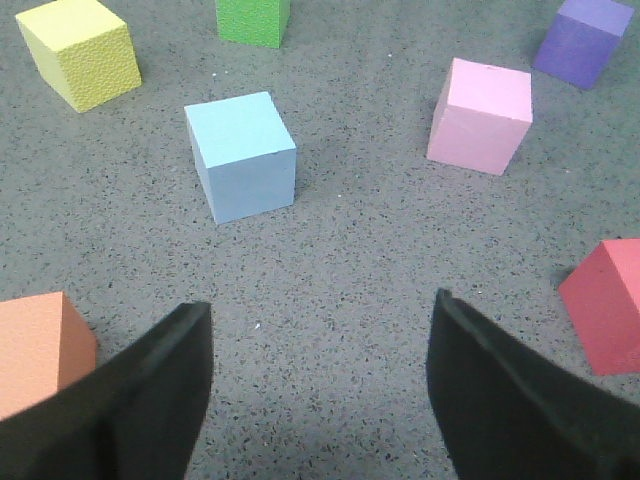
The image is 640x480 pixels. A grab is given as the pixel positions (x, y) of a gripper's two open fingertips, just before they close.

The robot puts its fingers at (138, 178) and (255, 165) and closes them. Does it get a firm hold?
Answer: No

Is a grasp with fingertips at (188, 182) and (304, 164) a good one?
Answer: Yes

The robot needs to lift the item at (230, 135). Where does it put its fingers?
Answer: [[178, 156], [302, 158]]

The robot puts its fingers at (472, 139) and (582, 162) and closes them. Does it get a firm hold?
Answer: No

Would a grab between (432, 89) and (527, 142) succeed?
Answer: Yes

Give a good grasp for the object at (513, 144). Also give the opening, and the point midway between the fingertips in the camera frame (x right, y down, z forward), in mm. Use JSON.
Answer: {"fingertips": [[427, 100], [528, 132]], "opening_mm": 84, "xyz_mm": [127, -82, 401]}

